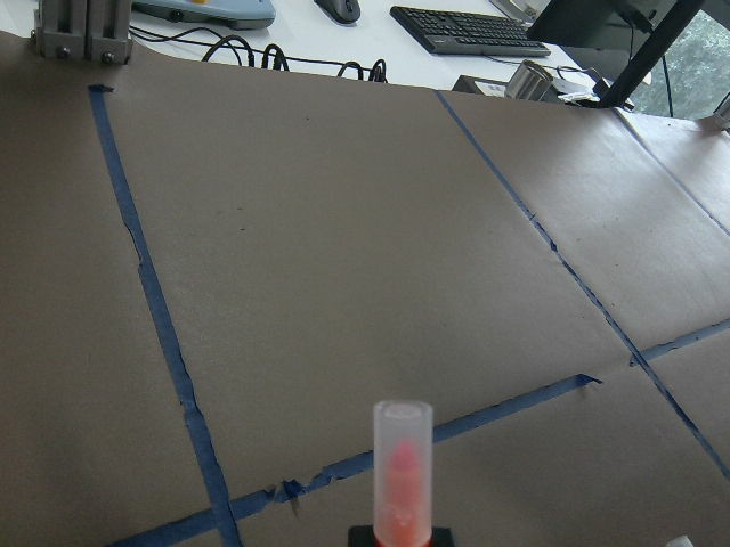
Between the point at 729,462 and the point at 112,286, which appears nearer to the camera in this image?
the point at 112,286

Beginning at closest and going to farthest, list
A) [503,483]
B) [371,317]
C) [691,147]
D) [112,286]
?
[112,286]
[503,483]
[371,317]
[691,147]

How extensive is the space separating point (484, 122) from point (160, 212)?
0.449 m

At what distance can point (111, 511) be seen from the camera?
246 millimetres

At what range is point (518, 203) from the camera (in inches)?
22.82

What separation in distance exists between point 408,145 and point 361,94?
0.284 feet

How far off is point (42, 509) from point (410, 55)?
0.919 meters

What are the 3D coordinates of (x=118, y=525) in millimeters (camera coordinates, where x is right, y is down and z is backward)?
(-114, 115, -244)

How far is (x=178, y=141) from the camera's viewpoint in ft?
1.393

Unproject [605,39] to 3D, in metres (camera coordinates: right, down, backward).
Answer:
(0.444, -0.441, -0.982)

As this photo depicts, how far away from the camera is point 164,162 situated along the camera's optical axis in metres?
0.403

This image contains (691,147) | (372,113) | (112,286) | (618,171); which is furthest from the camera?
(691,147)

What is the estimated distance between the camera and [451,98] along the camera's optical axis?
0.682m

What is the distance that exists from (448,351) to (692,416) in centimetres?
24.6

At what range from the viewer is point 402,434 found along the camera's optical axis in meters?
0.139

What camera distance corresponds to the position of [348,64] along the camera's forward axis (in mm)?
697

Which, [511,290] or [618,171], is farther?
[618,171]

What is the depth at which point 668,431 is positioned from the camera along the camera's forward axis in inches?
17.37

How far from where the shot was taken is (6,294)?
0.291m

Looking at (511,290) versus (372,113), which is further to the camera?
(372,113)

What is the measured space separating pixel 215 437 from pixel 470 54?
1.011 m

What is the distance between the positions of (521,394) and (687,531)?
5.87 inches

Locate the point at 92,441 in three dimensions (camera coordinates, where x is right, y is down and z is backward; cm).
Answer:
(-13.5, 8.2, -26.2)
